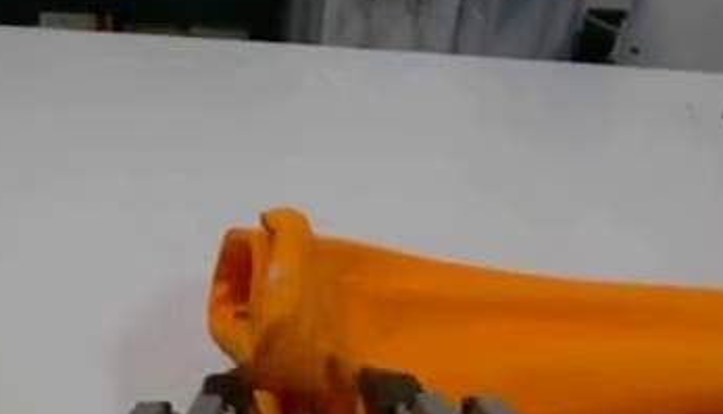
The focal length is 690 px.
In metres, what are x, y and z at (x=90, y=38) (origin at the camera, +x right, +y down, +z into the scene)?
(-0.244, -0.152, 0.597)

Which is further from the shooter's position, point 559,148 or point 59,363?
point 559,148

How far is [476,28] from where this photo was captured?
1.873 metres

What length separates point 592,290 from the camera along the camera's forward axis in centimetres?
28.7

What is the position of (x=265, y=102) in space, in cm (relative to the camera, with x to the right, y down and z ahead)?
(-7.1, -7.5, 49.8)

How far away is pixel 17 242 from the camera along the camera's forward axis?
28.6 cm

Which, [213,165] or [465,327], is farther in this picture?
[213,165]

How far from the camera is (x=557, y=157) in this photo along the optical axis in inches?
18.60

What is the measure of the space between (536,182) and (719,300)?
0.149 meters

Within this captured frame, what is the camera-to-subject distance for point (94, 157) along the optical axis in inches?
14.90

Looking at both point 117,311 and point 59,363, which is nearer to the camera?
point 59,363

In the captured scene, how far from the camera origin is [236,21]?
1.806m

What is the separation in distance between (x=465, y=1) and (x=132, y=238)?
1.669 metres

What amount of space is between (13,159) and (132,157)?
65mm

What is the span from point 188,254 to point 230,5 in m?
1.606

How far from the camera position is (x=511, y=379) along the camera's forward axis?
0.268m

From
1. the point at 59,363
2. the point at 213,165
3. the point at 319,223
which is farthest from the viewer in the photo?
the point at 213,165

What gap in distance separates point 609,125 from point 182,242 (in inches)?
14.37

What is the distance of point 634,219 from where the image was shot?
39.9 centimetres

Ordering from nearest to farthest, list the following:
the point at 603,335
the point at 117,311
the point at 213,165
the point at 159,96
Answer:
the point at 117,311, the point at 603,335, the point at 213,165, the point at 159,96

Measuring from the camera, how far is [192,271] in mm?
287

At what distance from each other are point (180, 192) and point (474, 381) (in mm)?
179

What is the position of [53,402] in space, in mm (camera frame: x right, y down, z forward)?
(-99, 63, 207)
